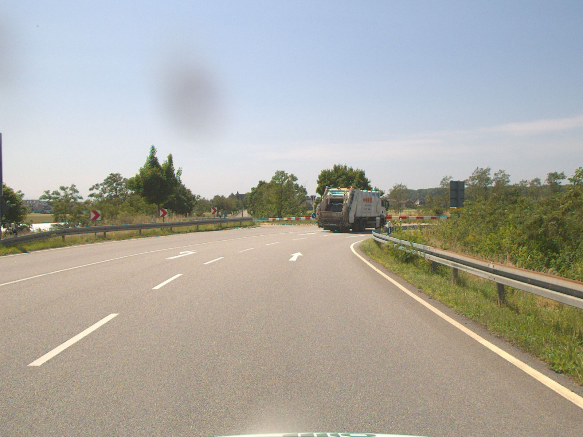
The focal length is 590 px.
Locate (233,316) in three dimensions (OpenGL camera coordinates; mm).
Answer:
(-874, -1403, -8883)

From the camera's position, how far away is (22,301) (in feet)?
33.2

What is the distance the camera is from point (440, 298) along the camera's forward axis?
10950mm

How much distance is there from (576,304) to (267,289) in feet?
21.3

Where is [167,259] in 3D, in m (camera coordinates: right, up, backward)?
(-4.19, -1.30, -19.88)

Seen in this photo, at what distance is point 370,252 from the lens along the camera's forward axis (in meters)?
23.3

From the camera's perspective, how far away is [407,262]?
18112mm

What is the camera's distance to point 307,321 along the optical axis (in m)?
8.62

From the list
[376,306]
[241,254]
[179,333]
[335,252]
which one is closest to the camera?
[179,333]

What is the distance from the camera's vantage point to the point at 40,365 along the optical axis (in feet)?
19.6

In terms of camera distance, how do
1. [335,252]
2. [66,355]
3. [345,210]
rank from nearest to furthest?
[66,355] < [335,252] < [345,210]

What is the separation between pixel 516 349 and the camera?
6.86 m

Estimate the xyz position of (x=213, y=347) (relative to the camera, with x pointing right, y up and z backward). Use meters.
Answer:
(-0.89, -1.41, -6.78)

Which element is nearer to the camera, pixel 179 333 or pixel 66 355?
pixel 66 355

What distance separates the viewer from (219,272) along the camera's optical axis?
1534cm

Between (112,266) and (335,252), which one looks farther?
(335,252)

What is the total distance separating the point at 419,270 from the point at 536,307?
5.68 metres

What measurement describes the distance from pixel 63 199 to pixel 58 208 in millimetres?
1204

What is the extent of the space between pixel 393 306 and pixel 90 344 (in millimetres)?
5099

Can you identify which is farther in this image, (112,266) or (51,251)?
(51,251)

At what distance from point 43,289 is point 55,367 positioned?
6.48 metres

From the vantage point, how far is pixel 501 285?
9.75 m

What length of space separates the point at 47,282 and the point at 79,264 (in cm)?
466
